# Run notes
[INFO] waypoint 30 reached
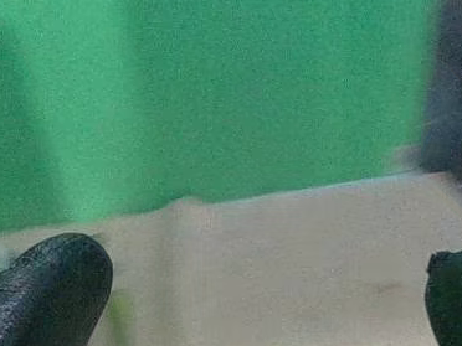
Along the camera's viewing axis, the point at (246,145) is 46.4 centimetres out.
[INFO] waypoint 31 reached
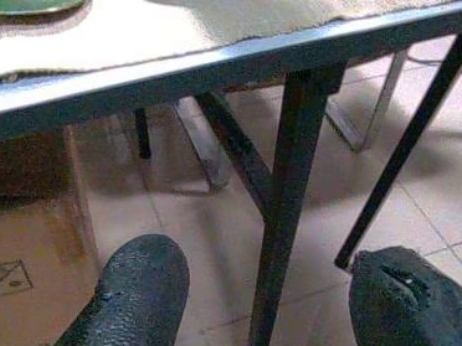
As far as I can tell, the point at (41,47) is 23.8 centimetres from the camera.
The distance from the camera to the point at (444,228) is 113.1 centimetres.
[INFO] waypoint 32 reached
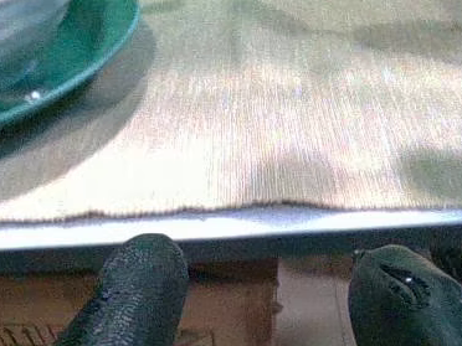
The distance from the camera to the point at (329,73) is 32.0 centimetres.
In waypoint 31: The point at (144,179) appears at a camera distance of 113.8 centimetres.
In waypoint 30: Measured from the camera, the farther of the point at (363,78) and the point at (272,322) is the point at (363,78).
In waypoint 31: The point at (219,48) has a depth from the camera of 24.5 centimetres.
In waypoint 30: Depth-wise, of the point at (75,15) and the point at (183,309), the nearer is the point at (183,309).
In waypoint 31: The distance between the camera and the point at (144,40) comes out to 24.5 centimetres.
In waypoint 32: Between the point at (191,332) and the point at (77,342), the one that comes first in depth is the point at (77,342).
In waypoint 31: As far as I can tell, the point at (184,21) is 25.6 centimetres from the camera.
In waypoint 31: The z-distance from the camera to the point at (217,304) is 93.0 centimetres.
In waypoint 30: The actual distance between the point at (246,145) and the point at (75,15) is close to 17.7 centimetres.
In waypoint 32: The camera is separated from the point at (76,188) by 25.4 centimetres.
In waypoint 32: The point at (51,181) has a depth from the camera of 25.8 centimetres.
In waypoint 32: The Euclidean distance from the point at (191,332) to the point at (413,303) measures 43.9 centimetres.
